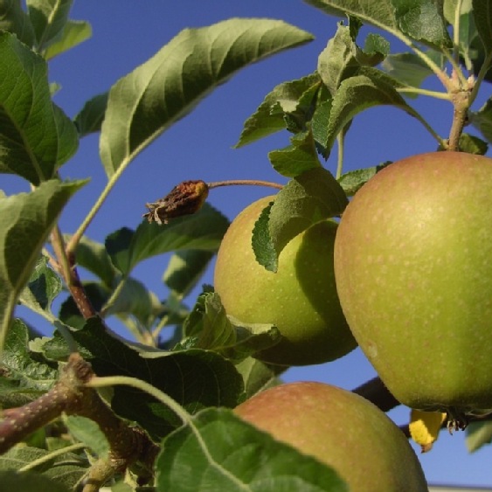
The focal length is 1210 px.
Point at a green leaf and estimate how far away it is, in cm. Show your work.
Location: (183, 81)
Edge pixels: (100, 141), (276, 20)
Apparent size = √((276 − 100)² + (141 − 20)²) = 214 px
Real size ≈ 7.1 cm
Distance from the camera = focal length × real size ÷ apparent size = 1210 × 7.1 ÷ 214 = 40.1 cm
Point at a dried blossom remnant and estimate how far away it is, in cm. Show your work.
Location: (178, 202)
Edge pixels: (146, 218), (208, 186)
Apparent size = √((208 − 146)² + (218 − 186)²) = 70 px
Real size ≈ 2.2 cm
Distance from the camera = focal length × real size ÷ apparent size = 1210 × 2.2 ÷ 70 = 38.0 cm
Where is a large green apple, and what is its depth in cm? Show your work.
Location: (453, 278)
Edge pixels: (437, 152), (463, 422)
Apparent size = √((463 − 437)² + (422 − 152)²) = 271 px
Real size ≈ 7.1 cm
Distance from the camera = focal length × real size ÷ apparent size = 1210 × 7.1 ÷ 271 = 31.7 cm
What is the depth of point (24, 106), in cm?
36.2
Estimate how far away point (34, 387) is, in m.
0.346
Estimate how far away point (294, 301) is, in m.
0.369
